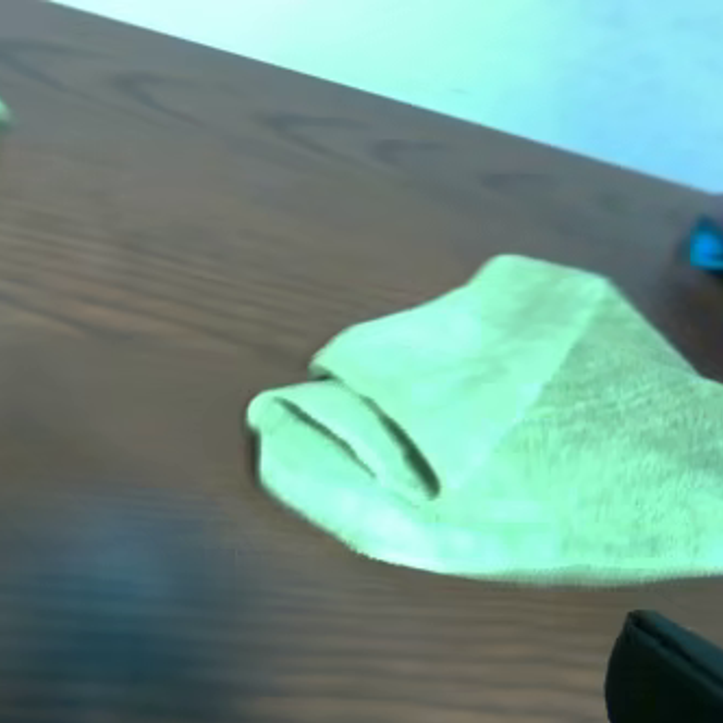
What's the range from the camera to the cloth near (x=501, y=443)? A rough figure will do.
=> 354 mm.
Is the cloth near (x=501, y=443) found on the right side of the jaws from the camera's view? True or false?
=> True.
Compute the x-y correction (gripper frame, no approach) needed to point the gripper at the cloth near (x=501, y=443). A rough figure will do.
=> 113 mm to the right, 106 mm down.
